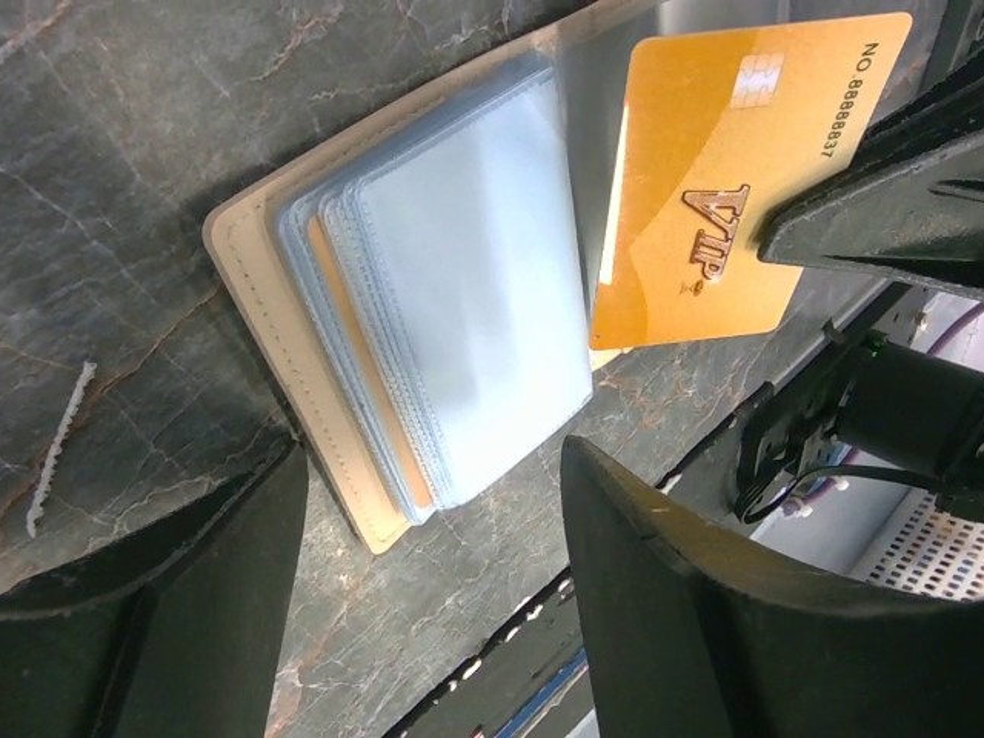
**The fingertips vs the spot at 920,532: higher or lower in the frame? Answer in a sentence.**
The fingertips are higher in the frame.

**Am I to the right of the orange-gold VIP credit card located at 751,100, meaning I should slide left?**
Nope

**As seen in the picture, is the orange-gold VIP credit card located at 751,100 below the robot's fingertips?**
Nope.

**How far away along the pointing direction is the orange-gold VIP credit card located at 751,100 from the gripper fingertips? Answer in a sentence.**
The forward offset of the orange-gold VIP credit card located at 751,100 from the gripper's fingertips along the gripper's pointing direction is 4.7 centimetres.

